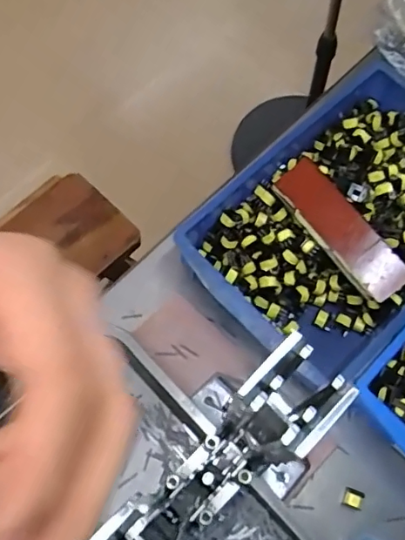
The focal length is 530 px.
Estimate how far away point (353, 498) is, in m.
0.549
